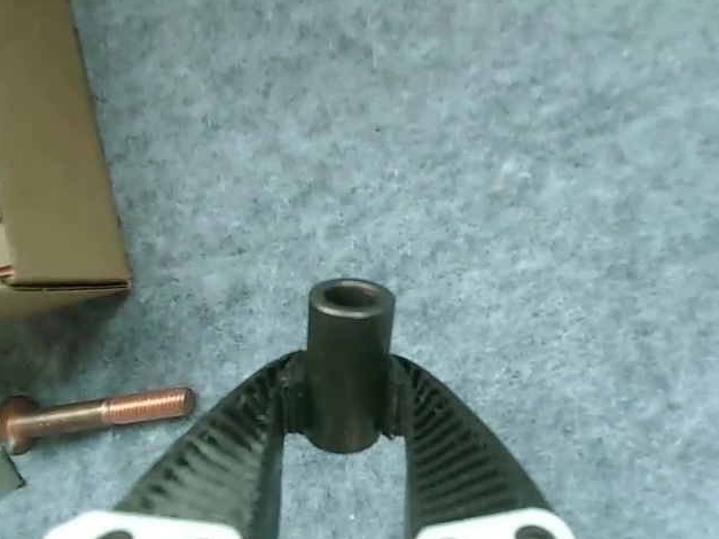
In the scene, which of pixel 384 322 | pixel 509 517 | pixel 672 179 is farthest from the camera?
pixel 672 179

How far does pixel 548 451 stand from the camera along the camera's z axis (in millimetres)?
151

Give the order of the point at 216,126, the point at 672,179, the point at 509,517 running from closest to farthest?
the point at 509,517 < the point at 672,179 < the point at 216,126

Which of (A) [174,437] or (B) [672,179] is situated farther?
(A) [174,437]

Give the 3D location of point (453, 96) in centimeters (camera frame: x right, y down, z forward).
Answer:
(2.9, -5.3, 16.0)

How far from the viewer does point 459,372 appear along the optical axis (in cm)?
15.7

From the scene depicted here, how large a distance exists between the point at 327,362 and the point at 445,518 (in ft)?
0.127

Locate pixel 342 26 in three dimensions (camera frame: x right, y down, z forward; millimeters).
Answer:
(-6, -79, 169)

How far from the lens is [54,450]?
193 mm

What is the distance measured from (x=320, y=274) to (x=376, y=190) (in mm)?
33

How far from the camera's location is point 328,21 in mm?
170

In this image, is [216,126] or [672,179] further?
[216,126]

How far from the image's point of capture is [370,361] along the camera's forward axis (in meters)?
0.106

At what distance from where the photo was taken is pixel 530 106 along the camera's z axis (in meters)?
0.154

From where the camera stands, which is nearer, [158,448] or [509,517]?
[509,517]

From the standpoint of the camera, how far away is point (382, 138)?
6.49 inches

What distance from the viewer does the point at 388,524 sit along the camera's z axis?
0.162m

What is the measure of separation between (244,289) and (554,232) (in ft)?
0.331

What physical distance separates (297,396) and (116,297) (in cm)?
10.8

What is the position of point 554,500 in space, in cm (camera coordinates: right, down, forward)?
(5.7, 6.8, 15.1)

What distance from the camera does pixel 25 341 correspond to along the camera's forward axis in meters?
0.197

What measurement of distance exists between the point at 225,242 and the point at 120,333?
5.1 cm

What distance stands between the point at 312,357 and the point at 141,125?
12.5cm
